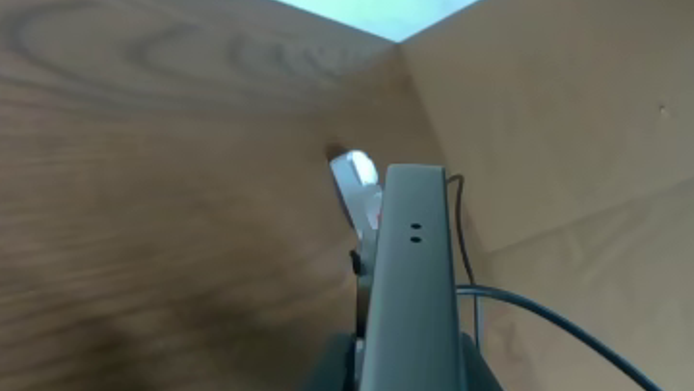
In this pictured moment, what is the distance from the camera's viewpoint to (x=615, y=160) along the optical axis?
0.964m

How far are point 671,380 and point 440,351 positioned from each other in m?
1.052

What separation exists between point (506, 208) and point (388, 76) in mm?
301

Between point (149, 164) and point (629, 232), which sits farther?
point (629, 232)

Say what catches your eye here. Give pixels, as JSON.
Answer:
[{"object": "phone", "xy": [409, 251]}]

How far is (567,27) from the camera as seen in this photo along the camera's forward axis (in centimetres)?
97.5

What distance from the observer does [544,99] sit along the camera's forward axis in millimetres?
1006

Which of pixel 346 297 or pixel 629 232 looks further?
pixel 629 232

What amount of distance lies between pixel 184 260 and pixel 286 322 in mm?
117

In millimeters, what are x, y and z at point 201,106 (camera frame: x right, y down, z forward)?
(-124, -77, 551)

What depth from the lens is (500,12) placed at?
40.46 inches

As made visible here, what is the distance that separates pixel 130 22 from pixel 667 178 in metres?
0.802

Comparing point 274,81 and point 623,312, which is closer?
point 274,81

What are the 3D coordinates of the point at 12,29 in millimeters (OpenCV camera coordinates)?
(-211, -106, 408)

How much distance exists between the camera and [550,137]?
3.304ft

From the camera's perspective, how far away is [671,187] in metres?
0.932

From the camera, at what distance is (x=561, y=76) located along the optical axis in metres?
0.988

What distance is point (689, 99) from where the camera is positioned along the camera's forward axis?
904 mm
